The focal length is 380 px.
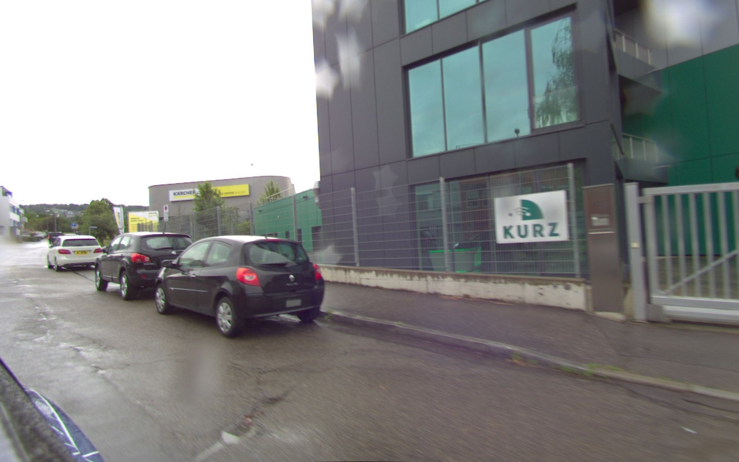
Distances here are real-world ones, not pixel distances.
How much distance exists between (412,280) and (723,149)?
15927mm

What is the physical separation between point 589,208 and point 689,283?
1712mm

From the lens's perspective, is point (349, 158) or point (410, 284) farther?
point (349, 158)

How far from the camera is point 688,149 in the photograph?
652 inches

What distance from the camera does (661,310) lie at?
19.6 ft

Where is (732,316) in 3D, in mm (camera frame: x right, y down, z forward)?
(5279, 1212, 5503)

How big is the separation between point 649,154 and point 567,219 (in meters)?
15.0

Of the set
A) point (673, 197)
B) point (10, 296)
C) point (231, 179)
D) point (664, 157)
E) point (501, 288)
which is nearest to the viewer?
point (673, 197)

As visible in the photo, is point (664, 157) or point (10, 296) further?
point (664, 157)

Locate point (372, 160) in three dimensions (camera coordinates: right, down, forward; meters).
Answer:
(0.31, -2.46, 14.04)

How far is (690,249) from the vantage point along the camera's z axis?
5.78m

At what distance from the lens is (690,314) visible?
5758 millimetres

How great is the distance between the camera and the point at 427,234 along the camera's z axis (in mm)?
8284

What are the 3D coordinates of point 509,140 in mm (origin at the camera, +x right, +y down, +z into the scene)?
(4226, -2510, 11111)

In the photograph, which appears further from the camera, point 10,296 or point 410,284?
point 10,296

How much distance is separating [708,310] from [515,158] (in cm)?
626

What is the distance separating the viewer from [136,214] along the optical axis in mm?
43379

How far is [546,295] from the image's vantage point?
264 inches

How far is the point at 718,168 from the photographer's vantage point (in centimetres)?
1578

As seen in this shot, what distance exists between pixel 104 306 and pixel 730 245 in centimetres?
1106

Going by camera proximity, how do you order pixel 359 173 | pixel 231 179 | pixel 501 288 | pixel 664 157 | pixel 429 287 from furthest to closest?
pixel 231 179 > pixel 664 157 > pixel 359 173 > pixel 429 287 > pixel 501 288

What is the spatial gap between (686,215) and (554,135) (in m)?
5.17

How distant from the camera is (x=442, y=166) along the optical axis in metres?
12.4
